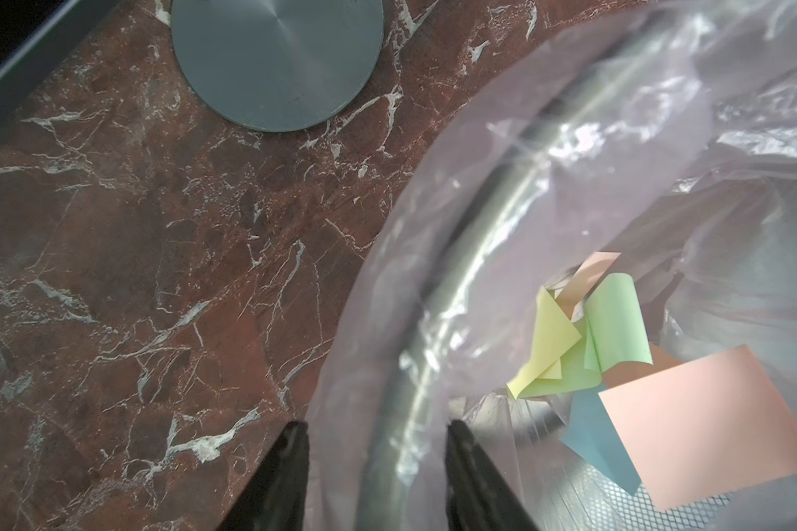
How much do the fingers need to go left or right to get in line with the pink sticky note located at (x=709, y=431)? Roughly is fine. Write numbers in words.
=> Right by sixteen centimetres.
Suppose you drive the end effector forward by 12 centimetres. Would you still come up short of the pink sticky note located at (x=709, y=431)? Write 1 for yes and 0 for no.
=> 0
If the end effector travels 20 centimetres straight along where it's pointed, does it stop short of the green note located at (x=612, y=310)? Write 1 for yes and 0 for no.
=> 0
